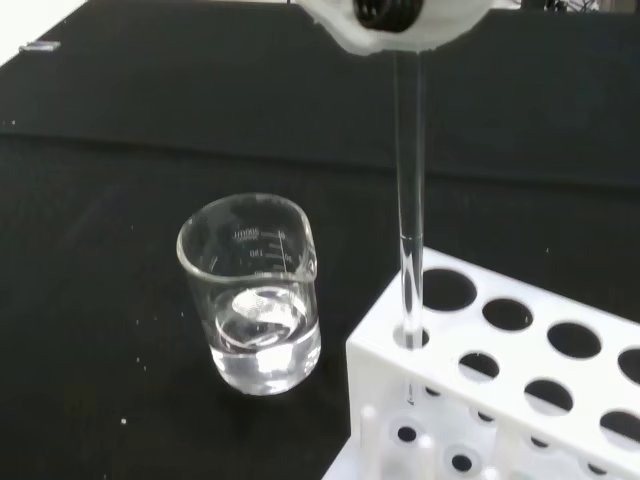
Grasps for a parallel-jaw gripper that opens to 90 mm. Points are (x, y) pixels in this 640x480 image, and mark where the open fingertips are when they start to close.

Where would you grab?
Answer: [[173, 305], [323, 245]]

